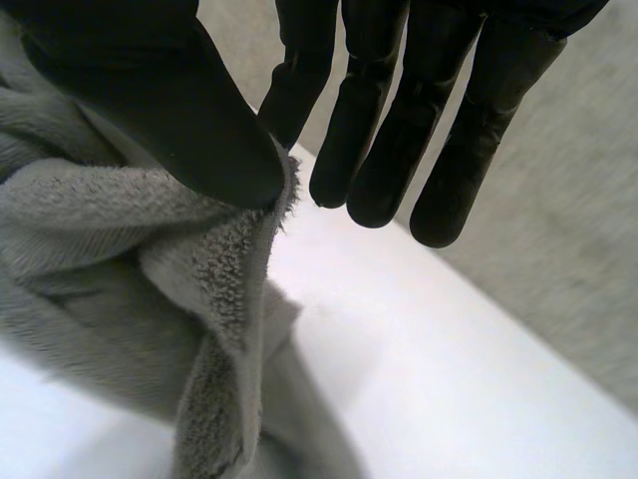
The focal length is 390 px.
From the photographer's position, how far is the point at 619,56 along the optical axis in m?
0.503

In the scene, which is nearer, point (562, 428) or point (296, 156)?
point (562, 428)

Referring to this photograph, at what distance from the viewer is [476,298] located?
62.0cm

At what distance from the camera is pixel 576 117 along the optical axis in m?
0.538

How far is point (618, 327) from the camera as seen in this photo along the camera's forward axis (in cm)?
56.1

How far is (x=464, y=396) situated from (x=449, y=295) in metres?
0.175

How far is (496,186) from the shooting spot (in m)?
0.607

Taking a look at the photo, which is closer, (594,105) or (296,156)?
(594,105)

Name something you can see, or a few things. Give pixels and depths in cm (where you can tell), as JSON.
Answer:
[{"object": "grey towel", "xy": [121, 260]}, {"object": "grey wall", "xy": [573, 249], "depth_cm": 57.0}, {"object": "white table", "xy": [428, 389]}]

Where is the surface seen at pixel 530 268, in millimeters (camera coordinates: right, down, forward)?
(333, 51, 605)

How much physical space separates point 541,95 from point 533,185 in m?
0.127

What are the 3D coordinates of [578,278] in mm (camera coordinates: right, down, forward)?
(388, 63, 574)

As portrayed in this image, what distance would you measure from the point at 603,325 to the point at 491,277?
0.537 feet

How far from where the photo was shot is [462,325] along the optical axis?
1.792 ft

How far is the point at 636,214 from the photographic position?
0.524 meters

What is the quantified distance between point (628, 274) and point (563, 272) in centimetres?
7.7

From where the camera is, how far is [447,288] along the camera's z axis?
1.977 ft
